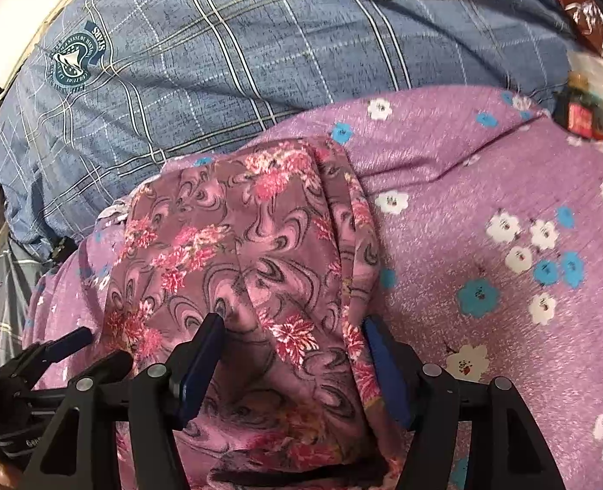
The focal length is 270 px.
<question>Depth to the point at (370, 100), please. In centimeters, please. Answer in JSON.</question>
<answer>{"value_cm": 21.2}</answer>
<question>Depth to the point at (216, 58), please. In centimeters, please. Answer in JSON.</question>
<answer>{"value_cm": 22.2}</answer>
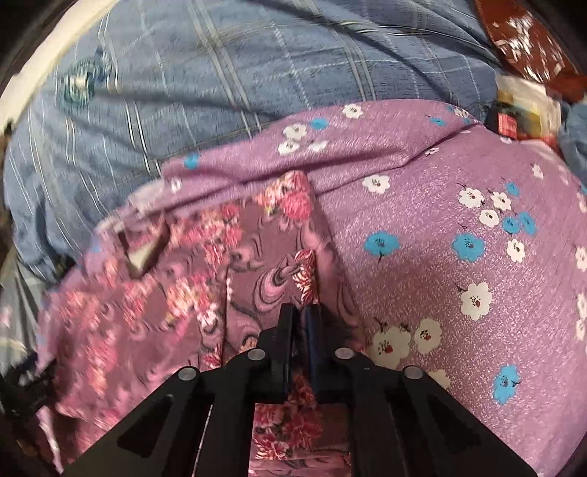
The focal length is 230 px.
<question>Depth to the point at (462, 321), please. In centimeters, please. Answer in JSON.</question>
<answer>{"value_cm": 9.9}</answer>
<question>Depth to the point at (465, 320), please. In centimeters, please. Answer in JSON.</question>
<answer>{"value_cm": 9.8}</answer>
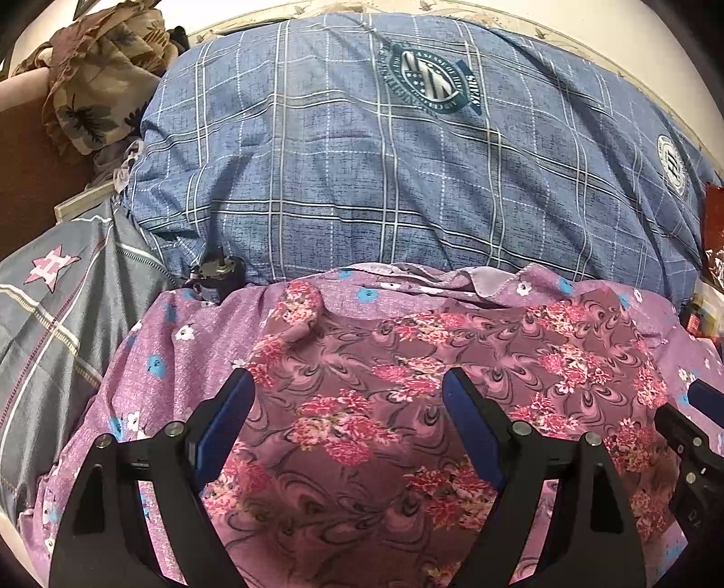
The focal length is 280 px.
<question>Depth to the point at (326, 274), please. In centimeters, please. Answer in JSON.</question>
<answer>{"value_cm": 34.8}</answer>
<question>Depth to the point at (304, 296), please. In centimeters, please. Answer in JSON.</question>
<answer>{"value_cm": 23.8}</answer>
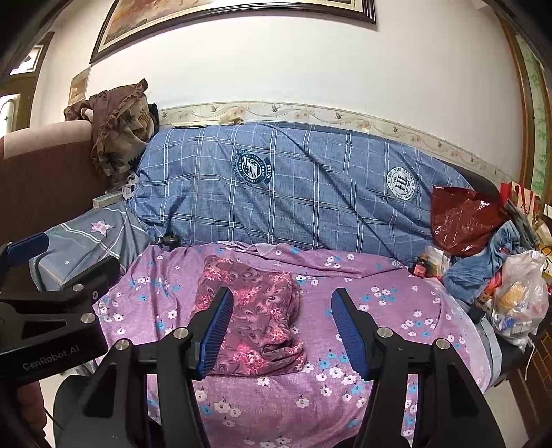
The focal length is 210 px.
<question>Depth to the point at (110, 225), please. In centimeters, please. Answer in JSON.</question>
<answer>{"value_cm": 55.3}</answer>
<question>Depth to the point at (293, 316), please. In centimeters, please. Answer in JSON.</question>
<answer>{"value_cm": 41.3}</answer>
